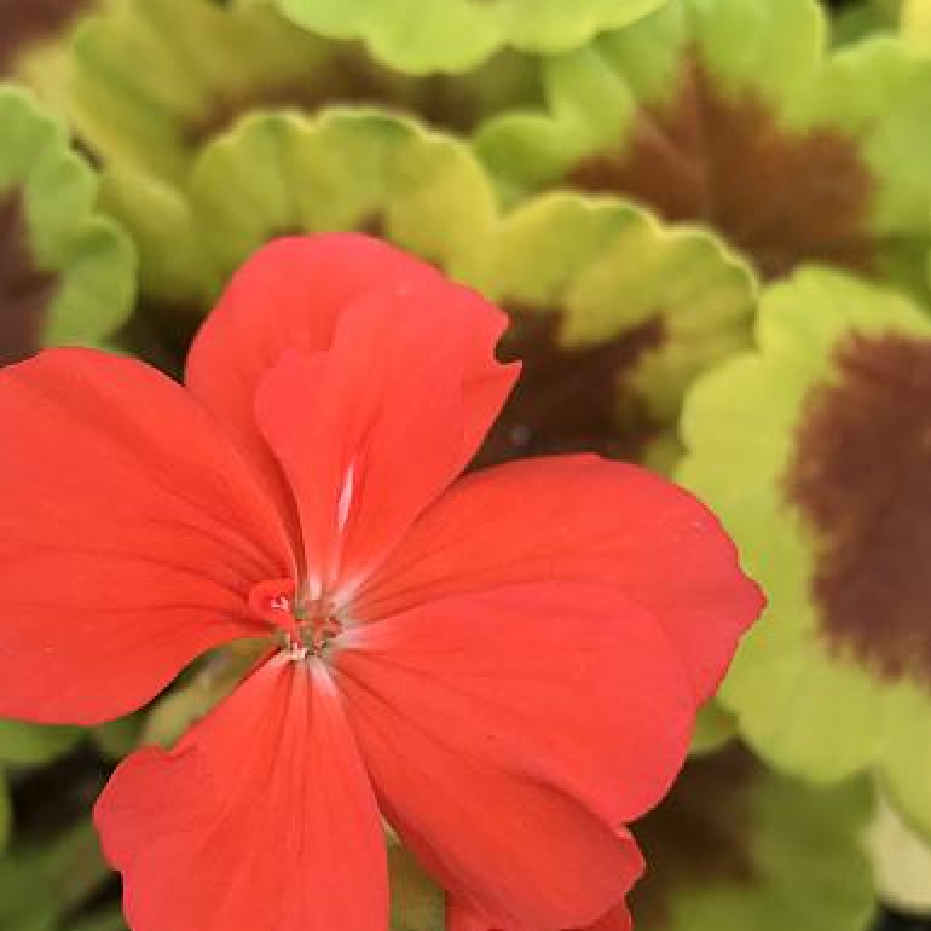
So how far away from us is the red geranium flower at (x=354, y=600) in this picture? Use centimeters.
About 16.6 cm.
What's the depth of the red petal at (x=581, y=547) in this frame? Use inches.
6.4 in.
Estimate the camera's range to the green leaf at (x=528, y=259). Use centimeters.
The green leaf at (x=528, y=259) sits about 19.2 cm away.
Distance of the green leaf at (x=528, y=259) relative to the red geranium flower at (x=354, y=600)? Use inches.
Roughly 1.4 in.
